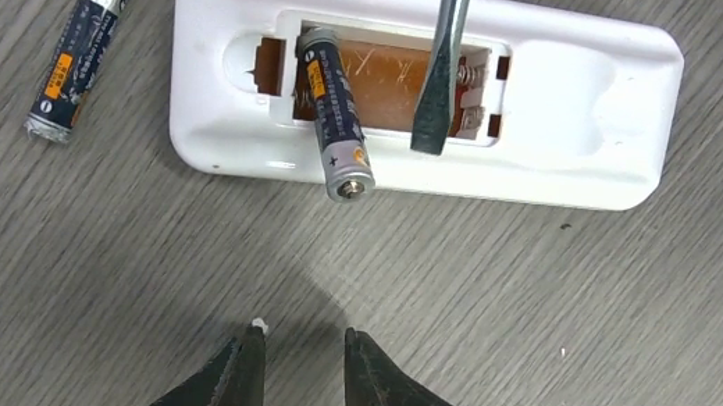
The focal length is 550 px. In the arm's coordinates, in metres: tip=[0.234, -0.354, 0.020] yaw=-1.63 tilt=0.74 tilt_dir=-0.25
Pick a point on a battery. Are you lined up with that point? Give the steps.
Battery: pixel (86, 35)
Going straight down, the gripper lands at: (299, 335)
Error right in the picture ≈ -0.051 m
Error up in the picture ≈ 0.076 m
Picture right, in the arm's axes = (cos(yaw), sin(yaw)) = (cos(-1.63), sin(-1.63)) = (-0.059, -0.998)
Picture up, in the arm's axes = (-sin(yaw), cos(yaw)) = (0.998, -0.059)
Move = error right · picture right + error up · picture up = -0.051 · (-0.059, -0.998) + 0.076 · (0.998, -0.059) = (0.079, 0.046) m
Goal = tip + move = (0.234, -0.354) + (0.079, 0.046) = (0.313, -0.308) m
Distance to move = √(0.079² + 0.046²) = 0.091 m
Lined up (within 0.02 m)? 0.091 ≥ 0.02, so no
